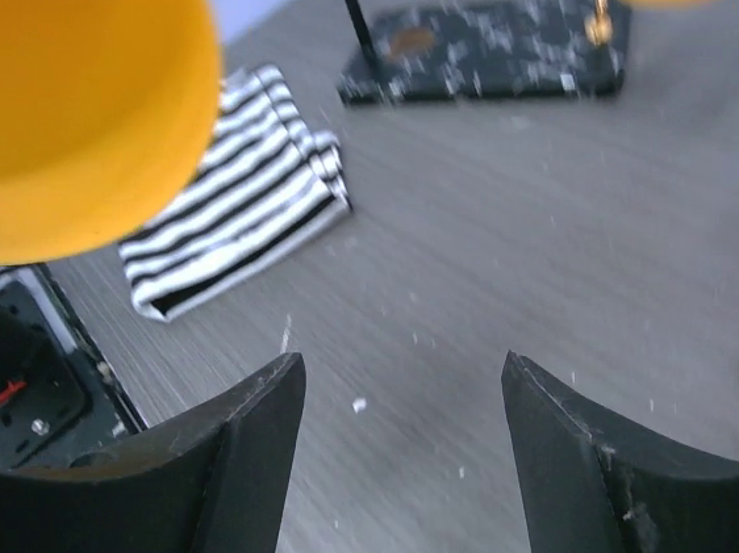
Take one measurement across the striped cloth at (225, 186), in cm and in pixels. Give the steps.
Physical span: about 20.1 cm
Endpoints: (120, 255), (310, 131)
Apparent span = sqrt((310 - 120)^2 + (255 - 131)^2) = 227 px
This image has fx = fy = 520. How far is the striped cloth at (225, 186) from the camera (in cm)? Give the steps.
Distance = focal length * physical span / apparent span = 520 * 20.1 / 227 = 46.0 cm
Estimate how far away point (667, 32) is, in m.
0.449
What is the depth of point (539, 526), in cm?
11.2
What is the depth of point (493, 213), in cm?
38.7
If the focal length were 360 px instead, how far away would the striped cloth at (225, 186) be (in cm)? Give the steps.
Distance = focal length * physical span / apparent span = 360 * 20.1 / 227 = 31.9 cm
